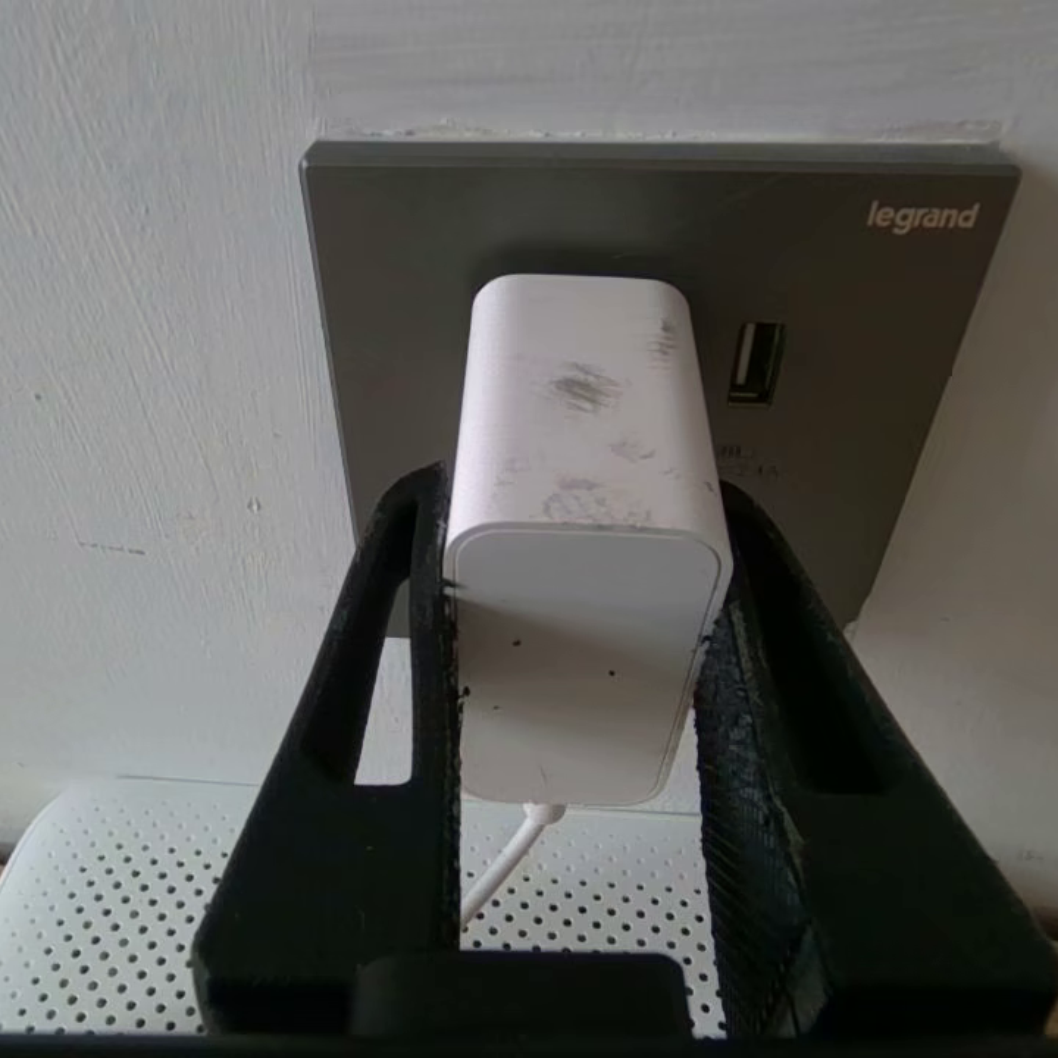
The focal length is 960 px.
Input: Answer false or true: the dark grey wall socket is to the left of the white adapter.
Output: false
Input: Turn this photo 90° to the right: does the dark grey wall socket end up above or below the white adapter?
Output: below
